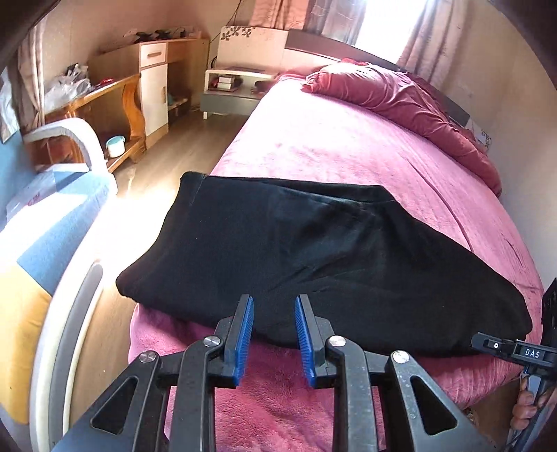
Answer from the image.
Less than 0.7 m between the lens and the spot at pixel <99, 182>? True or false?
True.
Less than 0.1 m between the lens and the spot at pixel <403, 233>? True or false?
False.
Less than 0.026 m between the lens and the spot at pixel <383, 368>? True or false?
False.
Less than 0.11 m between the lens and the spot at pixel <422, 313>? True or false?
False.
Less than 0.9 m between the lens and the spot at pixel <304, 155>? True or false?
True.
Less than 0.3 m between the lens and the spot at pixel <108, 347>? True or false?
False.
